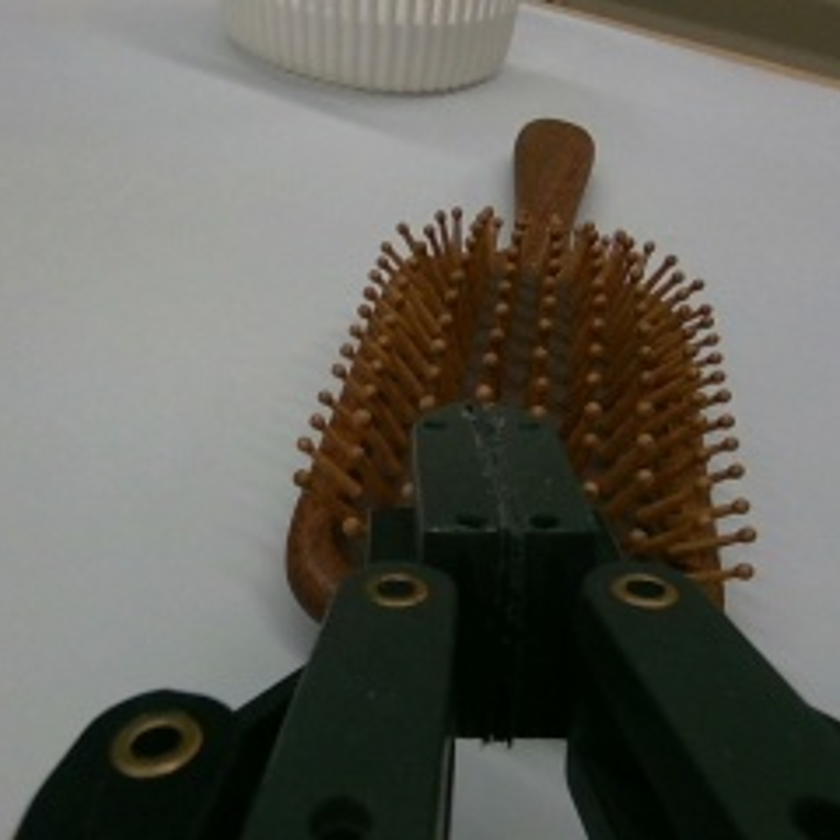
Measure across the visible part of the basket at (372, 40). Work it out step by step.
Real size ≈ 12.8 cm
Edges: (236, 47), (509, 47)
Size in the image = 509 - 236 = 273 px
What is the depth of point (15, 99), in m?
0.309
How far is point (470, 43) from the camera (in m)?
0.337
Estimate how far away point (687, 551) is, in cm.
12.5
